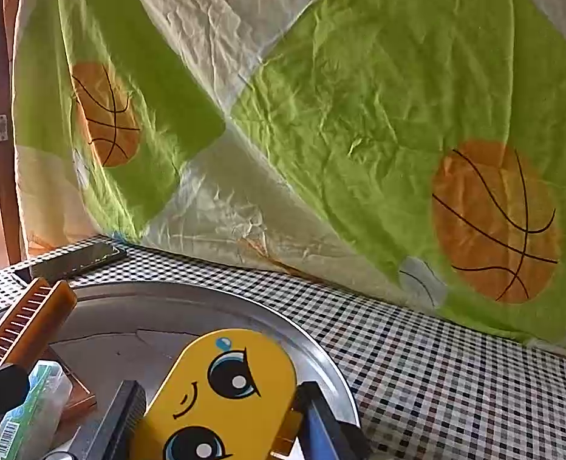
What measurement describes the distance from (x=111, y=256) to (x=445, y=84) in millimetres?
460

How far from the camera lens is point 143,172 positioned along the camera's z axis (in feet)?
1.59

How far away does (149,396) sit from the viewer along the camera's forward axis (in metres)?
0.23

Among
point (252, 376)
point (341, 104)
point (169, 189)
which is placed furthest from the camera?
point (169, 189)

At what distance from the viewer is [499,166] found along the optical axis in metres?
0.32

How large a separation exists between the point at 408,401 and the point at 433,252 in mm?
163

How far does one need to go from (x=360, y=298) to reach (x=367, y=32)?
294 millimetres

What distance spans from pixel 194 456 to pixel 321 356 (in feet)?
0.45

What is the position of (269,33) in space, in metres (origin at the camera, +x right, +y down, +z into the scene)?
(-0.005, -0.215, 0.366)

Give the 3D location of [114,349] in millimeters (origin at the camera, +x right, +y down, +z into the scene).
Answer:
(-138, 97, 273)

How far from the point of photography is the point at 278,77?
1.238 feet

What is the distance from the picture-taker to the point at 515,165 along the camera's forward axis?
309 millimetres

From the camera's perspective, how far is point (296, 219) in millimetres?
439

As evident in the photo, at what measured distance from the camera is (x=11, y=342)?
12.5 cm

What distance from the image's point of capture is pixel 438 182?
1.136ft

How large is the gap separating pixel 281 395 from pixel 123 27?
523 mm

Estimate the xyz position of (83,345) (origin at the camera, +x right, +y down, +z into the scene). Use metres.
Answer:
(-0.164, 0.092, 0.265)

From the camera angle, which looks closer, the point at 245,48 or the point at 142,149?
the point at 245,48

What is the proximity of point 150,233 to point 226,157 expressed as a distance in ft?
0.50

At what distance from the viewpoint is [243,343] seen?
111 millimetres

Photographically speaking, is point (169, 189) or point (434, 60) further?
point (169, 189)

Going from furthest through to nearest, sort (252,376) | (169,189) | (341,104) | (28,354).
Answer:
(169,189), (341,104), (28,354), (252,376)

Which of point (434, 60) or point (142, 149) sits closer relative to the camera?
point (434, 60)
